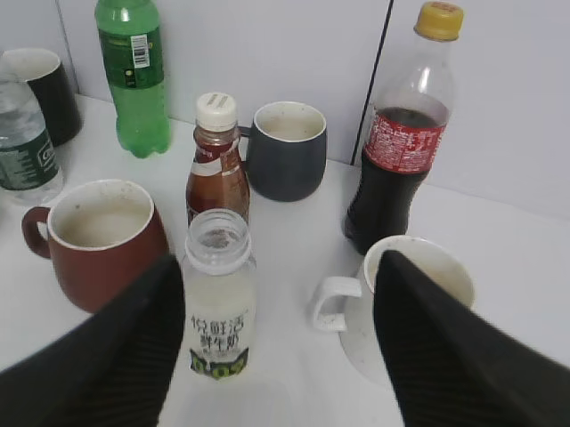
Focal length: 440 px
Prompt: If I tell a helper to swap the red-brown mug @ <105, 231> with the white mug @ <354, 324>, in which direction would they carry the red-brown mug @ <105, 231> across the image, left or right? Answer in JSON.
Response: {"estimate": "right"}

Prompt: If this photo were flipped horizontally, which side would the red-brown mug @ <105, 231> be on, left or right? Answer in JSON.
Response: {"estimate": "right"}

